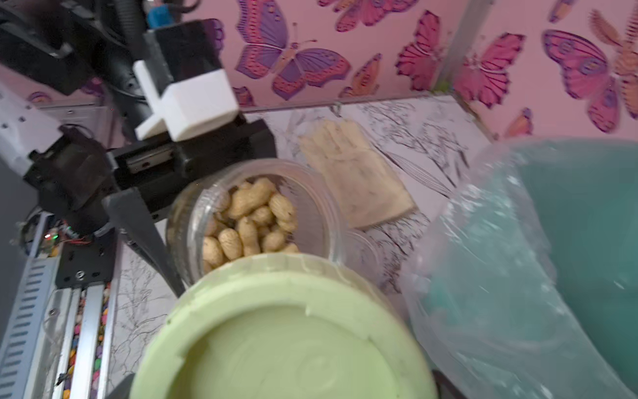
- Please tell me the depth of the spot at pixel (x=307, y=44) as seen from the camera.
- It's about 28.0 in away.
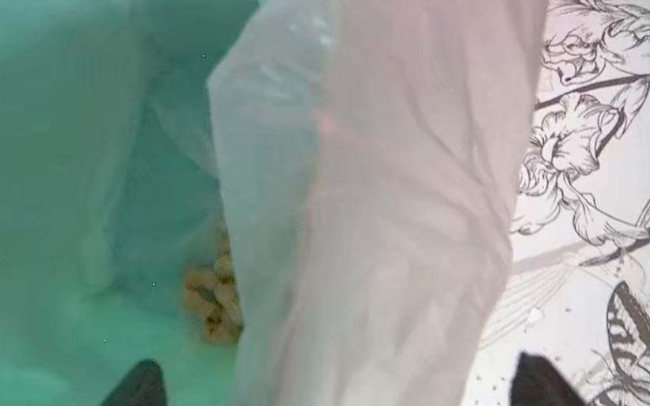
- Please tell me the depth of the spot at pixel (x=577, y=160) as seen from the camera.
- It's about 12.3 in away.
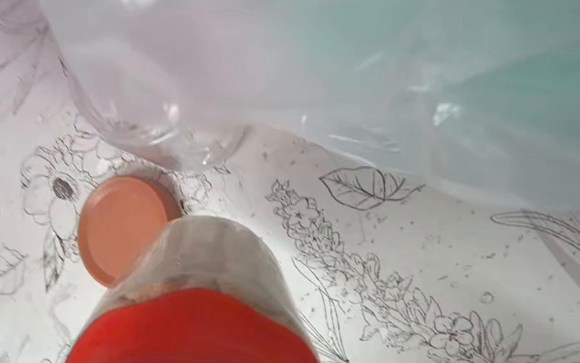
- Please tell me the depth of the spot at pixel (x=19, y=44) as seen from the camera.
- It's about 14.5 in away.
